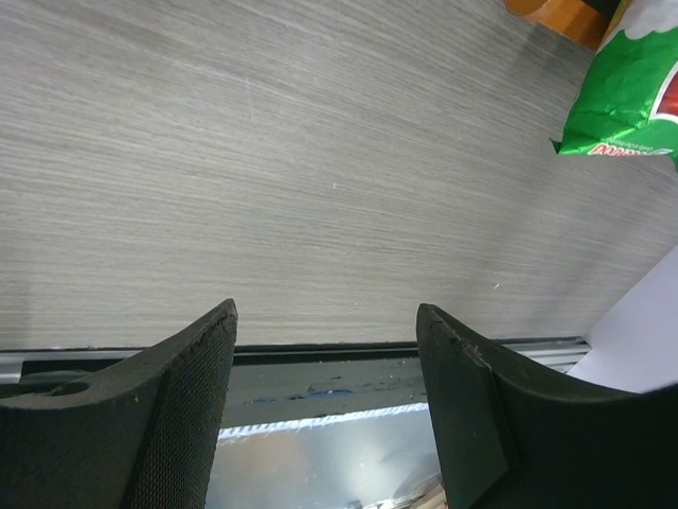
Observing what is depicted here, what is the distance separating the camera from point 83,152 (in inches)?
8.76

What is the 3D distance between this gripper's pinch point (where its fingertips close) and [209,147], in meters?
0.151

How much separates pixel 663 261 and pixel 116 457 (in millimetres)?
828

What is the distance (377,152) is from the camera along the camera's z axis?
300 millimetres

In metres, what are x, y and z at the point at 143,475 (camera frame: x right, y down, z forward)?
(-0.035, 0.039, 0.073)

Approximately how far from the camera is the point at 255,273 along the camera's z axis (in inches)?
12.99

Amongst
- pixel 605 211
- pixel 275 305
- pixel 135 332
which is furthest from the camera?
pixel 605 211

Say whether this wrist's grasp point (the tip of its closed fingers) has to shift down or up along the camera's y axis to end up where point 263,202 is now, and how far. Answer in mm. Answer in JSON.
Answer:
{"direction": "up", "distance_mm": 56}

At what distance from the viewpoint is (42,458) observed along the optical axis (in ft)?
0.169

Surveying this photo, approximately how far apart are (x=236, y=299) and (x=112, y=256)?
0.332 ft

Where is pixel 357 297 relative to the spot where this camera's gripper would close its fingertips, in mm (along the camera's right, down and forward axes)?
(20, 21, 253)

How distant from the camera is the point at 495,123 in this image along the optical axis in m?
0.327

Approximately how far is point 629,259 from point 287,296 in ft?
1.738

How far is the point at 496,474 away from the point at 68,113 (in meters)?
0.240

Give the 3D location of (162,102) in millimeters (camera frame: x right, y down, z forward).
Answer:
(-96, -83, 223)

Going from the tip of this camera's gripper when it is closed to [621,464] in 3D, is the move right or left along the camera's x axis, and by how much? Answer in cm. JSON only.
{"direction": "right", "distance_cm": 3.8}

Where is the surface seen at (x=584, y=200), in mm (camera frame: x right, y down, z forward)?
(268, -61, 452)

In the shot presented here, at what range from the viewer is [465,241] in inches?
16.28

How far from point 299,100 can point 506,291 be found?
37.7 centimetres

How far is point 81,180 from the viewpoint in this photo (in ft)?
0.760

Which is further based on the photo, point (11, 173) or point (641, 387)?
point (641, 387)

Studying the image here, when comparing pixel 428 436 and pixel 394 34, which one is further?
pixel 428 436

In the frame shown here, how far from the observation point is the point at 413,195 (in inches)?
13.51

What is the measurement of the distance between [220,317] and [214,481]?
49.9cm

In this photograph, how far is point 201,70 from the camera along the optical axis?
0.220 m

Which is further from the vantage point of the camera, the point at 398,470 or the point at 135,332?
the point at 398,470

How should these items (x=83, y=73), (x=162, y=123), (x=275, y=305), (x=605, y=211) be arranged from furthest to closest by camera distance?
(x=605, y=211)
(x=275, y=305)
(x=162, y=123)
(x=83, y=73)
